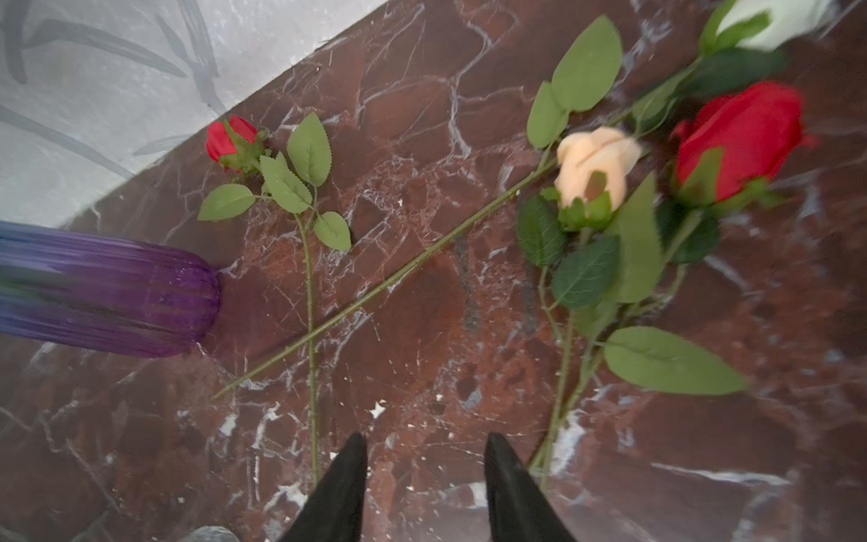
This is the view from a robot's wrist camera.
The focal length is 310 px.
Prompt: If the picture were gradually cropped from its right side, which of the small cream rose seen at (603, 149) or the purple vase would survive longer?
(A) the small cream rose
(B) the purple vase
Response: B

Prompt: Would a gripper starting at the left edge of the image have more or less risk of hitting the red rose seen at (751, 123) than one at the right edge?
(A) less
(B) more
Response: A

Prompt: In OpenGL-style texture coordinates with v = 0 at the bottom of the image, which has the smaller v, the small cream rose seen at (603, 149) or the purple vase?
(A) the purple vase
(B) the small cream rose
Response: A

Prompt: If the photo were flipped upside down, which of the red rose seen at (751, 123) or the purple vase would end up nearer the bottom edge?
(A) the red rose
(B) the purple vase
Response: A

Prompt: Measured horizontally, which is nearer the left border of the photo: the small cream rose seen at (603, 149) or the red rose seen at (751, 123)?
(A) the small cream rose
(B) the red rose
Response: A

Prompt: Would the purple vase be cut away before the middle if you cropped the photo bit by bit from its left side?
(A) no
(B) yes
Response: B

